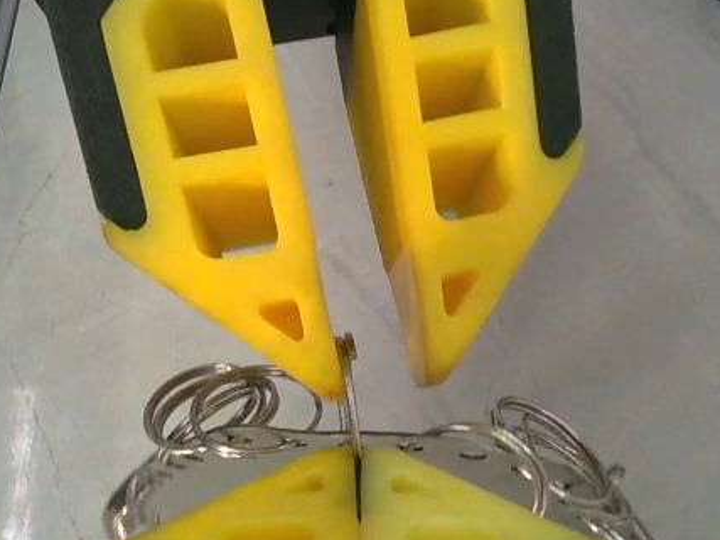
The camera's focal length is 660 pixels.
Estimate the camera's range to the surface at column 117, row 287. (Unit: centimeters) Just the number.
30
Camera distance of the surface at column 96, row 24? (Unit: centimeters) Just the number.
8
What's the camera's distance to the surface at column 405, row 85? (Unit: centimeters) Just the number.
8
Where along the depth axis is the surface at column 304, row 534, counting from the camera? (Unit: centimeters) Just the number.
7
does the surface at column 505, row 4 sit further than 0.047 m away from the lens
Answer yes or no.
Yes.
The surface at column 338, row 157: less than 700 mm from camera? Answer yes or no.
Yes.
